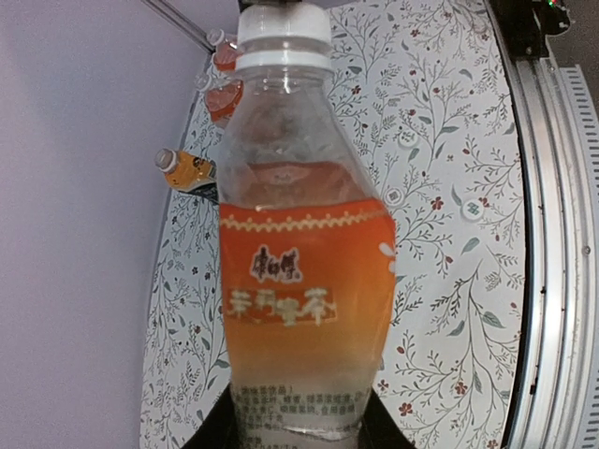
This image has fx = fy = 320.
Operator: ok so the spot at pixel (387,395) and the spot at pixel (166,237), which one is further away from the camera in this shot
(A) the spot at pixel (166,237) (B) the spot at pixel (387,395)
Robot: (A)
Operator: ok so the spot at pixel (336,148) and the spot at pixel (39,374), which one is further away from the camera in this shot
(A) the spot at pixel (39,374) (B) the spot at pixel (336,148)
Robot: (A)
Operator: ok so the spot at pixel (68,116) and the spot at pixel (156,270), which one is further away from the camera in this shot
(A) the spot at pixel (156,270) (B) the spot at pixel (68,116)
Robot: (A)
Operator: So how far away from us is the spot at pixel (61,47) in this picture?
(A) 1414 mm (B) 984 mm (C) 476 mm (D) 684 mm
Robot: (C)
